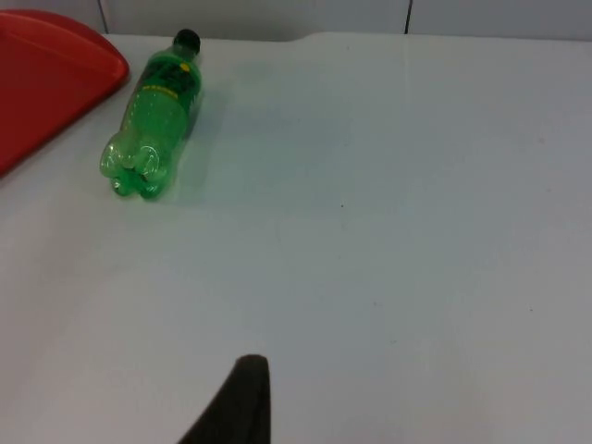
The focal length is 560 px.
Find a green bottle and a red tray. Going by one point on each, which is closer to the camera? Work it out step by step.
Green bottle: pixel (139, 159), depth: about 50.5 cm
Red tray: pixel (60, 68), depth: about 66.9 cm
Depths: 50.5 < 66.9
Closer to the camera: green bottle
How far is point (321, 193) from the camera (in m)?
0.538
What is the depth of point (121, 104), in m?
0.632
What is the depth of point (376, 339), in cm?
43.4
